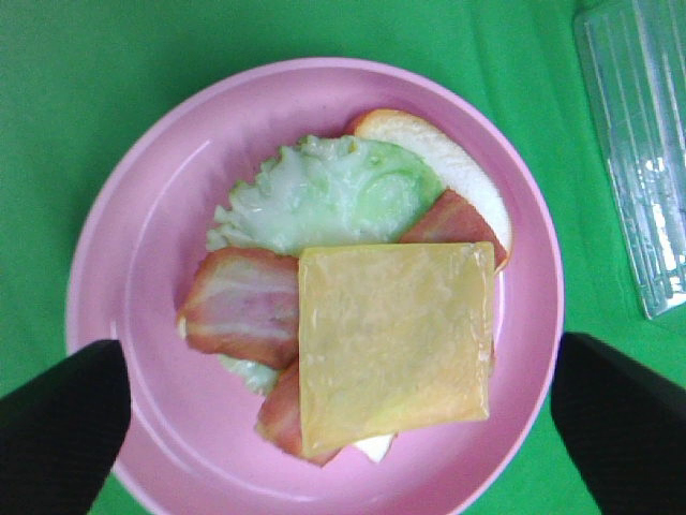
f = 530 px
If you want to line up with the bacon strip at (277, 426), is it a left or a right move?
Left.
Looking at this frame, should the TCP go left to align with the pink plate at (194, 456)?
Yes.
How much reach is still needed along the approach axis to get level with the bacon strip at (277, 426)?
6.5 centimeters.
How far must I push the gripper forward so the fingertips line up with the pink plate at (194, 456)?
7.5 centimeters.
